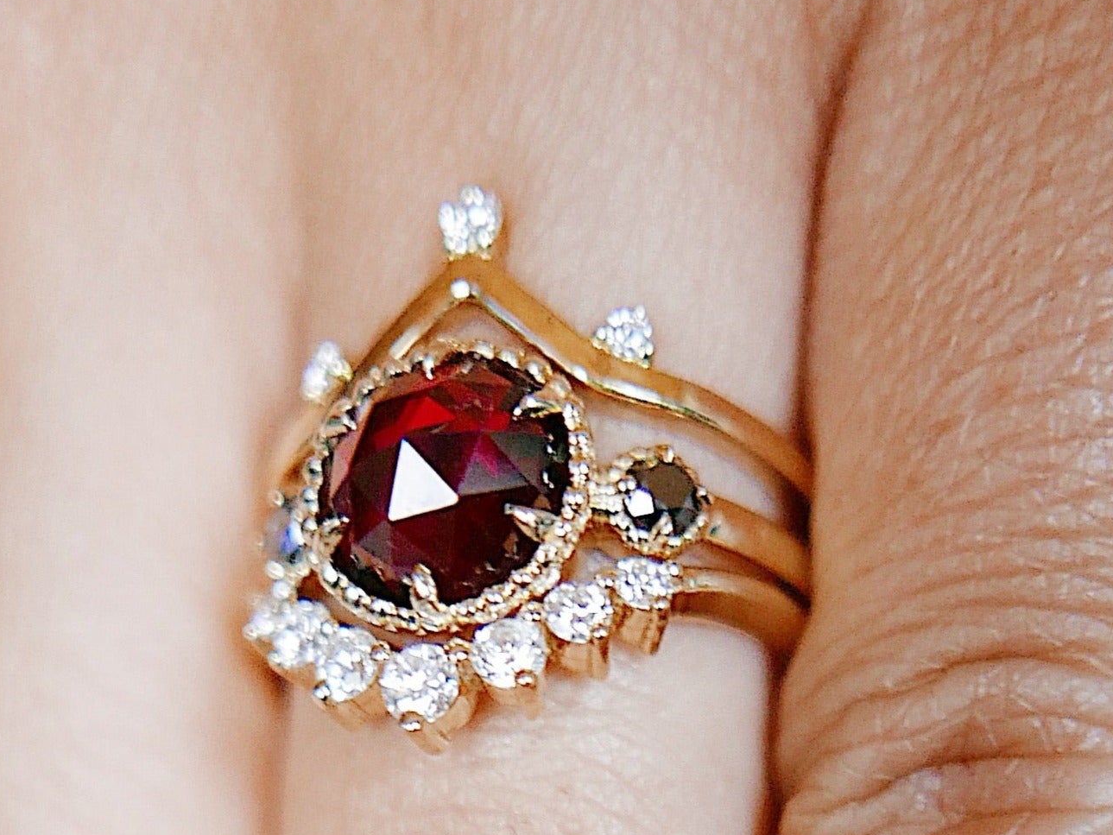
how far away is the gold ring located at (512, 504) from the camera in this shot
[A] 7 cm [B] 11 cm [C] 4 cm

[B]

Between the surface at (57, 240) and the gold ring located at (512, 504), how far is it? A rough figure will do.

3 cm

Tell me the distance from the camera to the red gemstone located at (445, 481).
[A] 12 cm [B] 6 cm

[A]

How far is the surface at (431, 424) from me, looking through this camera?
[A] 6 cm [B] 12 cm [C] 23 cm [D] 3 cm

[B]

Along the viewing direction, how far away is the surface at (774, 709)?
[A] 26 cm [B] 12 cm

[B]

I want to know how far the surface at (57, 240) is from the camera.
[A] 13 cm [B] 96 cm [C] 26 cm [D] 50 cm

[A]

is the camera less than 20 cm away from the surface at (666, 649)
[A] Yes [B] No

[A]

